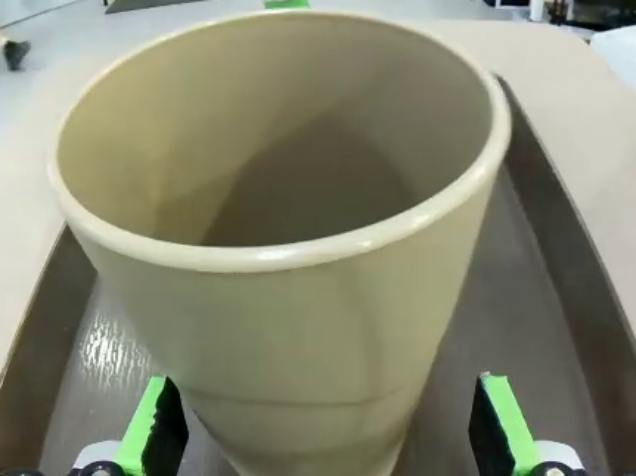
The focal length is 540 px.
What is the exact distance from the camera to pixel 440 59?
102 millimetres

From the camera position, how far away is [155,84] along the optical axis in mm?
107

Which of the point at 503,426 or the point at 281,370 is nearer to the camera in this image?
the point at 281,370

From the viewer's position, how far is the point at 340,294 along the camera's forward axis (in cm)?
7.3

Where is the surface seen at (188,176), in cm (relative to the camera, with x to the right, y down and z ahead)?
(-3.1, -1.5, 12.3)

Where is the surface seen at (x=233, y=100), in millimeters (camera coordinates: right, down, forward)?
(-19, -32, 120)

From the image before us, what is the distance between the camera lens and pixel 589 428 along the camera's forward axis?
197 mm

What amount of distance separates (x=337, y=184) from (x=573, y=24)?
2703 millimetres

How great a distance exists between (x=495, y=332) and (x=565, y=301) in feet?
0.136

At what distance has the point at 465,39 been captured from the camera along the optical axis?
487 mm

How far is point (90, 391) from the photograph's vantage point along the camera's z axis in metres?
0.229

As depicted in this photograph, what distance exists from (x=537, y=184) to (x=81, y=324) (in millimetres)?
264

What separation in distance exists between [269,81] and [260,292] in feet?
0.215

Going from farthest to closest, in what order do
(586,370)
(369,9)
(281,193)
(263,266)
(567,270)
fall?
(369,9), (567,270), (586,370), (281,193), (263,266)

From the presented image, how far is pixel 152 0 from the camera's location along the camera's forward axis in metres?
3.201

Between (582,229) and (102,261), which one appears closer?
(102,261)

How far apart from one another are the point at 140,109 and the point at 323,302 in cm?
6.2

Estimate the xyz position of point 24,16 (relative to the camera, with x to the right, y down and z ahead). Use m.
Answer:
(-2.236, -1.676, 3.397)

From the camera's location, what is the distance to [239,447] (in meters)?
0.122

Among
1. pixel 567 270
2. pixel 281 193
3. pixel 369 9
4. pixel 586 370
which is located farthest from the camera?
pixel 369 9

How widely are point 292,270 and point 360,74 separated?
64 mm

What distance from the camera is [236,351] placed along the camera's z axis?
8.2 cm

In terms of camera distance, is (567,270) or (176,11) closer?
(567,270)
